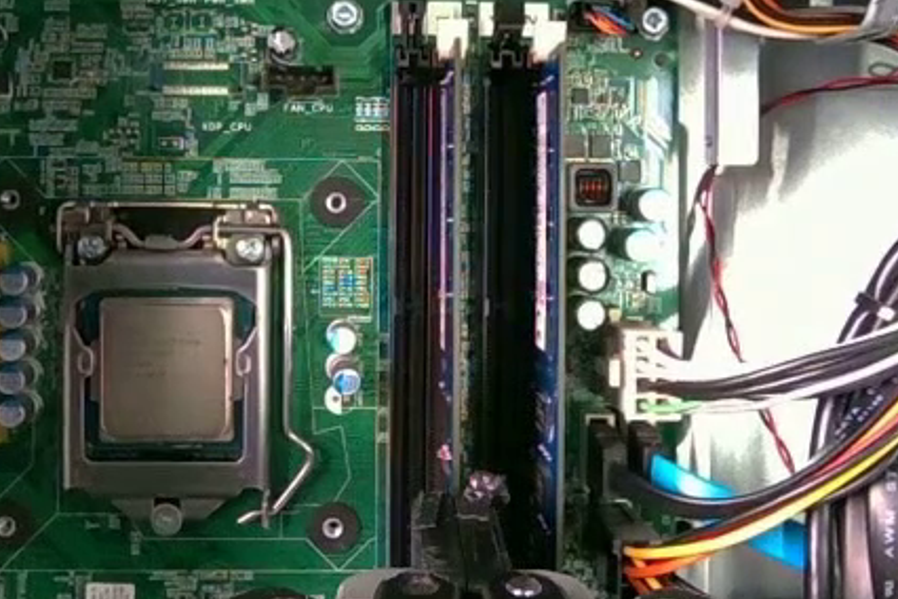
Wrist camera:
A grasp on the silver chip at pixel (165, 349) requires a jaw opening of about 1.1 inches.
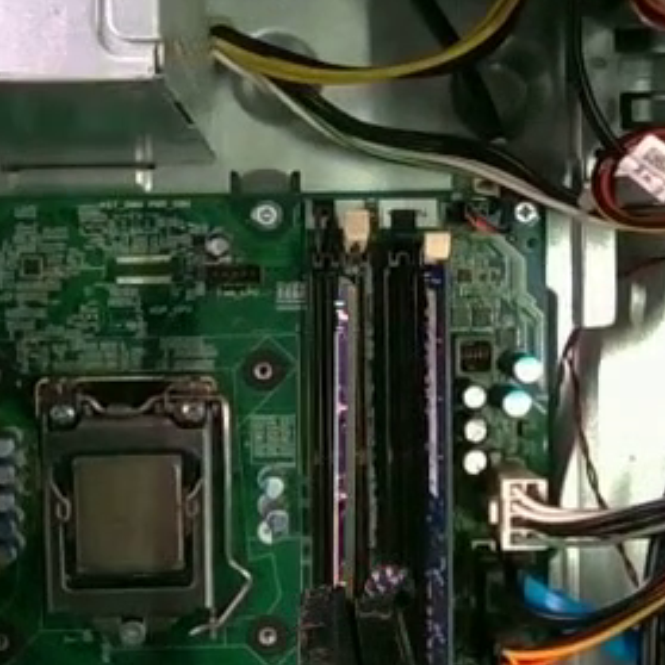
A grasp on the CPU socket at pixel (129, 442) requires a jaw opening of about 1.8 inches.
